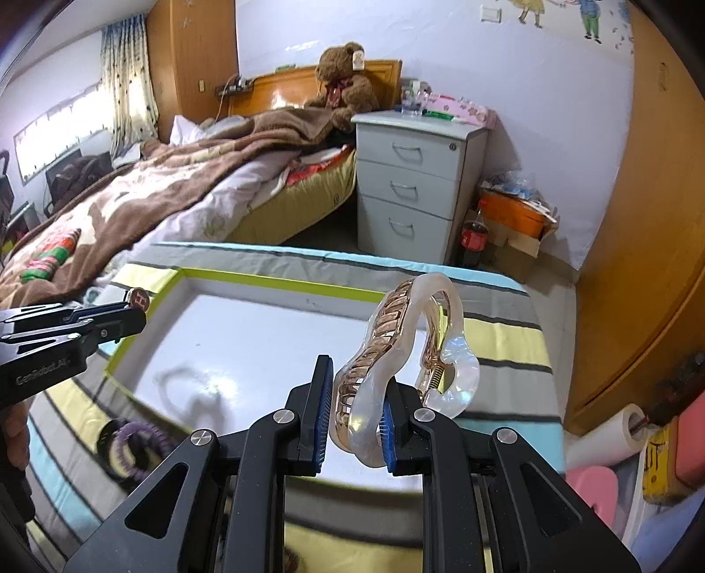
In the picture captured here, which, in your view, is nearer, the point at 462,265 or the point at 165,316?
the point at 165,316

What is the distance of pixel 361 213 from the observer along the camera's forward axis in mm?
1052

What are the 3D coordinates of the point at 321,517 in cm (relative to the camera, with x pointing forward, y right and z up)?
(13.2, -1.9, -14.3)

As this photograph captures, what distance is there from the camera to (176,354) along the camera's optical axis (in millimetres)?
219

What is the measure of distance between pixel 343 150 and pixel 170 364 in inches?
38.17

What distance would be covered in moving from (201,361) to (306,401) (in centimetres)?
18.2

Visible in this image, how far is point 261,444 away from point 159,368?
0.217 meters

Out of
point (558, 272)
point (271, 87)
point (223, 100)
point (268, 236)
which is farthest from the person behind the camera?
point (223, 100)

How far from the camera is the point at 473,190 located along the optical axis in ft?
3.240

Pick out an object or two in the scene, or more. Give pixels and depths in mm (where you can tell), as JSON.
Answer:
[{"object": "dark band", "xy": [108, 434]}, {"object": "hair clip", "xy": [397, 352], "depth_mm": 104}]

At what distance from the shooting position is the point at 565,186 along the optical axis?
836mm

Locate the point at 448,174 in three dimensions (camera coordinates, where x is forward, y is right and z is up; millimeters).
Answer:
(750, 305, 381)

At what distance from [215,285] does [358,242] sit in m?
0.943

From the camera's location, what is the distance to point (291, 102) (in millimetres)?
1356

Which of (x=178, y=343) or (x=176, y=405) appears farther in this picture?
(x=178, y=343)

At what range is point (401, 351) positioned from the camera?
4.14 inches

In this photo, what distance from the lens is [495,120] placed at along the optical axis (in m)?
0.856

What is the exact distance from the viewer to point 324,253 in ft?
1.076
